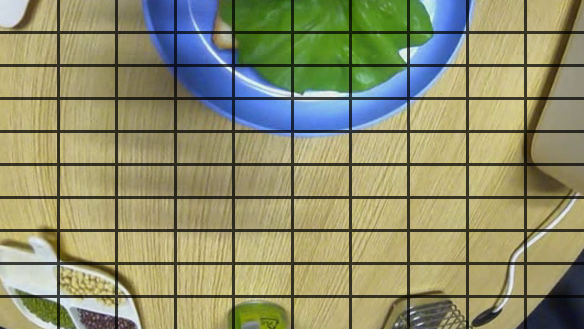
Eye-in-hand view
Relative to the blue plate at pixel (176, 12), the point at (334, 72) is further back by 3.4 cm.
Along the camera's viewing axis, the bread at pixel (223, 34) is 19.6 cm out.
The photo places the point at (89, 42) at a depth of 20.2 cm.
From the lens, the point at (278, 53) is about 20.4 cm away.
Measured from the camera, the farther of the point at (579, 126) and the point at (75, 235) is the point at (75, 235).
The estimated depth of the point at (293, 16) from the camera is 19.2 cm.
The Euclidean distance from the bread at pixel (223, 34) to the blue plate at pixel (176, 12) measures 3.3 cm.
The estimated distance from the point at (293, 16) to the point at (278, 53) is 2.7 cm.
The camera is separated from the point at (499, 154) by 31.0 cm.
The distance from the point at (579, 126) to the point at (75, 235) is 45.5 cm.
